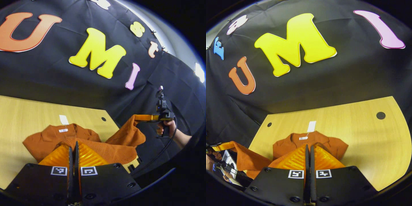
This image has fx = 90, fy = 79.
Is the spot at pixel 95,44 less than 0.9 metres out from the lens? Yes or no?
Yes.

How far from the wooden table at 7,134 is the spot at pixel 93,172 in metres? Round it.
Approx. 0.45 metres.

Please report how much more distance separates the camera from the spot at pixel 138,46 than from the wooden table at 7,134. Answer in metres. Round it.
Approx. 0.39 metres.

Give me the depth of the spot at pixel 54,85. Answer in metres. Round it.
Approx. 0.49 metres.

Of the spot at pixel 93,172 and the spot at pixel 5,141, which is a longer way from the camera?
The spot at pixel 5,141.

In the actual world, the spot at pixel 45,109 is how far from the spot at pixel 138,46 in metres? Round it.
Approx. 0.93 metres.

